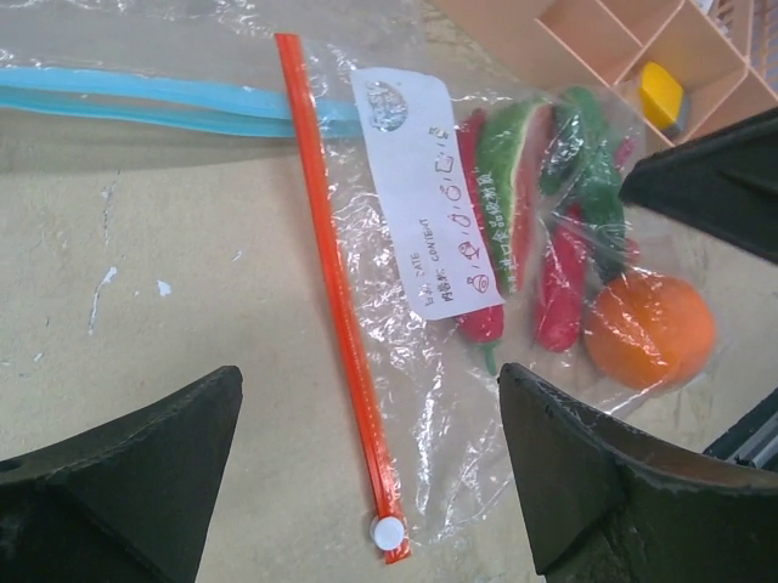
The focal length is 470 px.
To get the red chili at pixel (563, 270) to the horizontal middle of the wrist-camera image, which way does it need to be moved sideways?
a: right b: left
b: left
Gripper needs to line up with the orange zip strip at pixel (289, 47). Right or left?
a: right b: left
b: left
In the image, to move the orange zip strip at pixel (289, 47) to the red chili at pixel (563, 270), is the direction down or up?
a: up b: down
b: down
